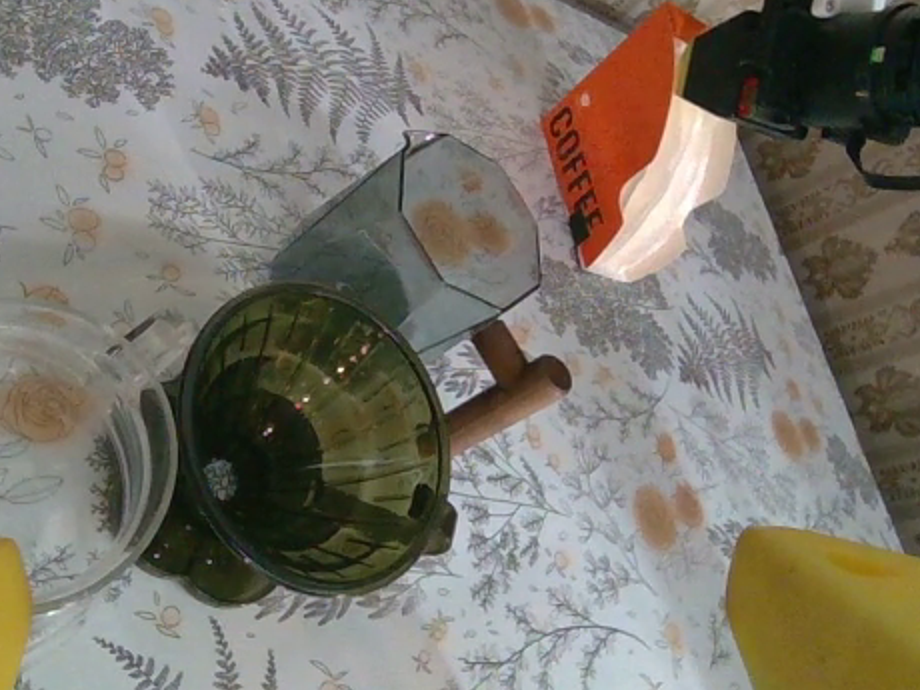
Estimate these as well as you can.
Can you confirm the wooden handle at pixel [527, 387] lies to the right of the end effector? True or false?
True
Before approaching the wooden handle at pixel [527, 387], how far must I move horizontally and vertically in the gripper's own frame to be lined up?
Right 6.6 cm, down 10.9 cm
